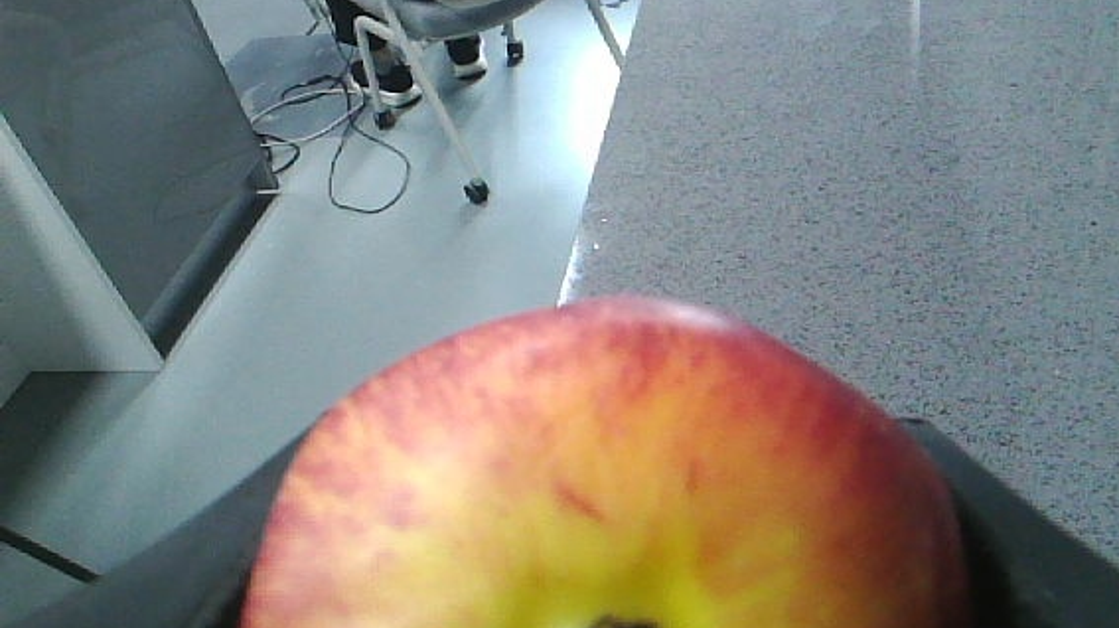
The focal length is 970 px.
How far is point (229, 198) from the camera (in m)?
2.322
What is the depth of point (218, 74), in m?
2.272
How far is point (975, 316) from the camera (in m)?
0.631
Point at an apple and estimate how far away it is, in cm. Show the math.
Pixel: (614, 490)
Edges: (269, 522), (958, 522)
Apparent span = 958 − 269 = 689 px
Actual span ≈ 6.1 cm
Depth = focal length × actual span ÷ apparent span = 970 × 6.1 ÷ 689 = 8.6 cm
